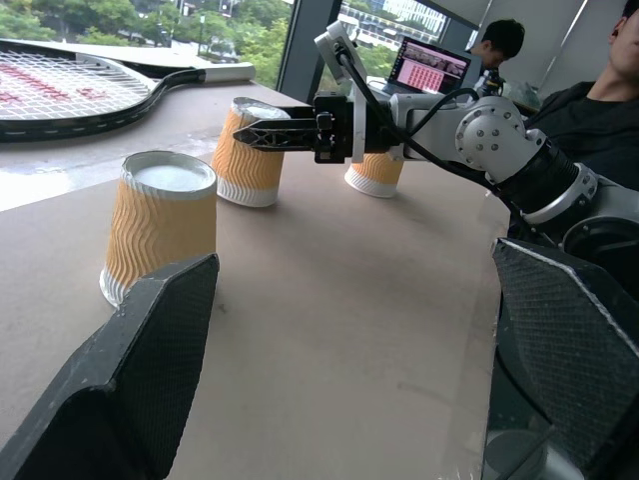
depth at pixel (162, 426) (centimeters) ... 6.8
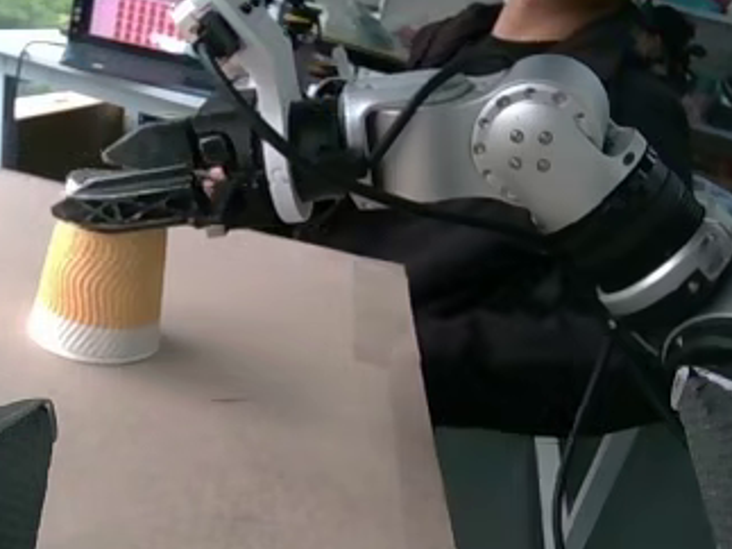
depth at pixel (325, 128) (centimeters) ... 39.1
